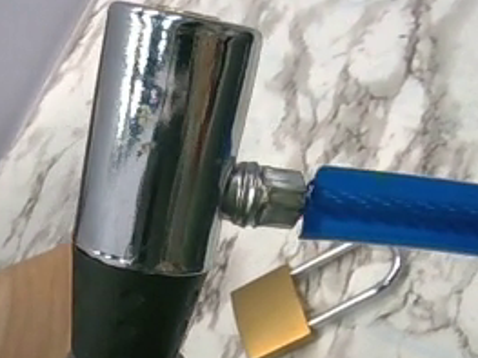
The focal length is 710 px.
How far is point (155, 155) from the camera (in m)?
0.10
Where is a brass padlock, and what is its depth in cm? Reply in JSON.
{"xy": [273, 318], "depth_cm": 46.0}
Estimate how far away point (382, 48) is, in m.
0.52
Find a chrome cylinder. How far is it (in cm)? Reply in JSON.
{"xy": [177, 73], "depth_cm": 10.1}
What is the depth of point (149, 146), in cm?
10.5
